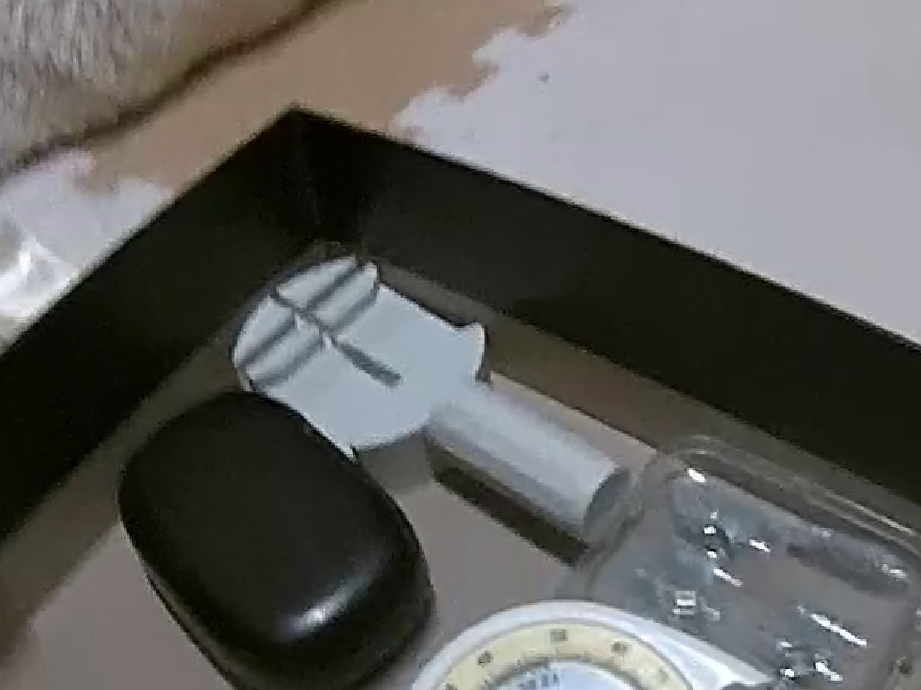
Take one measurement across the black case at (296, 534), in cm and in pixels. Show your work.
Real size ≈ 5.4 cm
Opposite edges: (182, 631), (369, 474)
Apparent size = sqrt((369 - 182)^2 + (631 - 474)^2) = 244 px
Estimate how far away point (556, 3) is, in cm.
41.6
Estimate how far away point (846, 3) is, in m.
0.415
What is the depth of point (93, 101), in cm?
35.2
